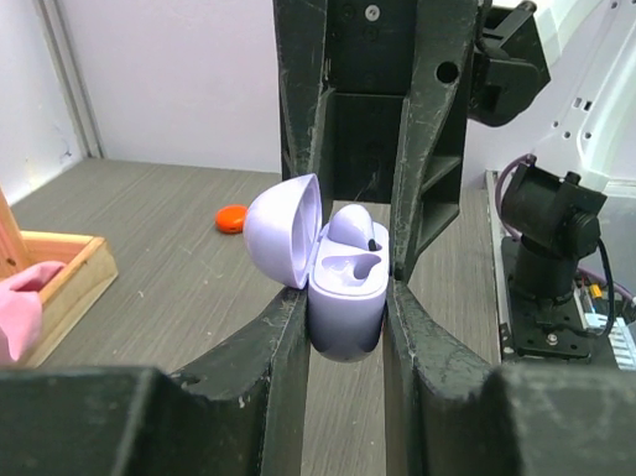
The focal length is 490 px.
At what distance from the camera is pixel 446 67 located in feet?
0.562

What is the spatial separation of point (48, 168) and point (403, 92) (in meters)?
0.822

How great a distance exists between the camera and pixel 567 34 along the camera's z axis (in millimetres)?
312

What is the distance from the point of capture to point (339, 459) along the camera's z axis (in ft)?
1.243

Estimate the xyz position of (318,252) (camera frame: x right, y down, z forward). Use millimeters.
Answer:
(0, 4, 132)

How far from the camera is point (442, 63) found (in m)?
0.170

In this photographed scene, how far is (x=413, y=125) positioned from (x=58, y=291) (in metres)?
0.449

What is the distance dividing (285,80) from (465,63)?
0.222ft

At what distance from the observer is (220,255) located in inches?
24.49

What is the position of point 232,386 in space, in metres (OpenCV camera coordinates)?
(-0.012, 0.021, 0.070)

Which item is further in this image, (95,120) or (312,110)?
(95,120)

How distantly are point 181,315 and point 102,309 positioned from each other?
90mm

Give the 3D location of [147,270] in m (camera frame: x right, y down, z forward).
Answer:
(-0.205, 0.039, 0.601)

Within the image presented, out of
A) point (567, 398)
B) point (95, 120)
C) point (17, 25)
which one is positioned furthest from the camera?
point (95, 120)

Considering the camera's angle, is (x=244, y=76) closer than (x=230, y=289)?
No

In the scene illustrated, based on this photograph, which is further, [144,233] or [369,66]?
[144,233]

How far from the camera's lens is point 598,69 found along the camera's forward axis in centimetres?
39.7

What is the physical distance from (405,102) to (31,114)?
31.97 inches

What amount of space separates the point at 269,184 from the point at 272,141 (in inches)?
3.65

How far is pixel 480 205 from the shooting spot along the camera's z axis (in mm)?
697

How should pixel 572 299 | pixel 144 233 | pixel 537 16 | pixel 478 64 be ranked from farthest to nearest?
1. pixel 144 233
2. pixel 572 299
3. pixel 537 16
4. pixel 478 64

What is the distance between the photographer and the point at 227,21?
74.3 cm

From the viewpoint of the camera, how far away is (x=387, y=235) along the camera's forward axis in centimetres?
14.1
